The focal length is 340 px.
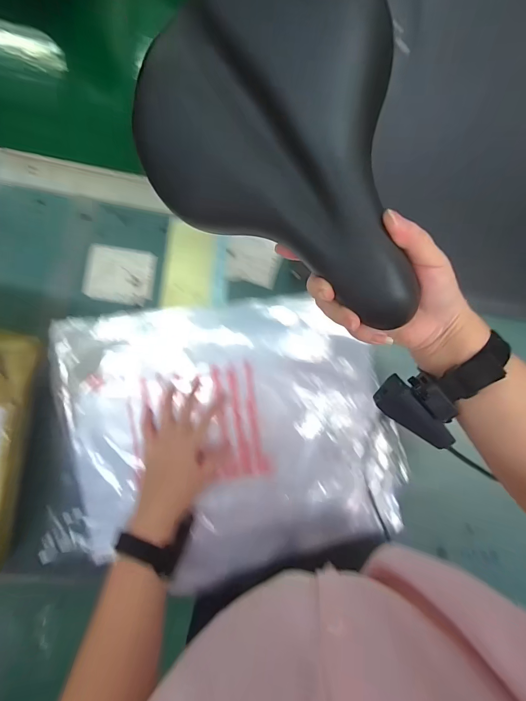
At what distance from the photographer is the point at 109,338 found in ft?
1.464

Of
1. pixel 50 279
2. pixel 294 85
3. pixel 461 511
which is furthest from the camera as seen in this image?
pixel 461 511

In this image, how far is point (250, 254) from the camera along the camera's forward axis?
46.6 cm

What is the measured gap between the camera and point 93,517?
448 mm

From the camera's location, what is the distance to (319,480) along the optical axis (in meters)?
0.463

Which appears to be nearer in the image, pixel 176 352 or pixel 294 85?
pixel 294 85

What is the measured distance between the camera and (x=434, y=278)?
25.0 cm

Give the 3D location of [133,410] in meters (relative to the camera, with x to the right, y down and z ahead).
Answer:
(-0.171, 0.079, 0.452)

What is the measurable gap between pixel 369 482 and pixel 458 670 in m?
0.293

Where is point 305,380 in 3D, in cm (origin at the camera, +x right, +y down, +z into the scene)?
(5.8, 4.1, 45.9)

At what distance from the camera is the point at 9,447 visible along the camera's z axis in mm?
361

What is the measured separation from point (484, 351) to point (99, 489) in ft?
1.527

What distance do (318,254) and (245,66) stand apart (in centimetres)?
12.3

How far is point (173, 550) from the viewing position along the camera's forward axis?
0.438m

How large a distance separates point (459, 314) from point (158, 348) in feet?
1.128

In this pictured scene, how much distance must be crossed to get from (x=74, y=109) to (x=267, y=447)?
0.639m

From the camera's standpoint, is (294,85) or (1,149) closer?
(294,85)

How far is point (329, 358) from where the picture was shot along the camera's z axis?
451 mm

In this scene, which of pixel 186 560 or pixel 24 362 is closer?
pixel 24 362

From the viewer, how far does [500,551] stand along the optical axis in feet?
1.599

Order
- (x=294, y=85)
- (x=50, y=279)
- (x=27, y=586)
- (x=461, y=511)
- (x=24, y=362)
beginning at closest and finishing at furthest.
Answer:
1. (x=294, y=85)
2. (x=24, y=362)
3. (x=50, y=279)
4. (x=461, y=511)
5. (x=27, y=586)

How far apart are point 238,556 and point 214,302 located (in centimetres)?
36.9

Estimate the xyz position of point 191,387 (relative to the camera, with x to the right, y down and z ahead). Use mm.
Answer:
(-97, 50, 460)
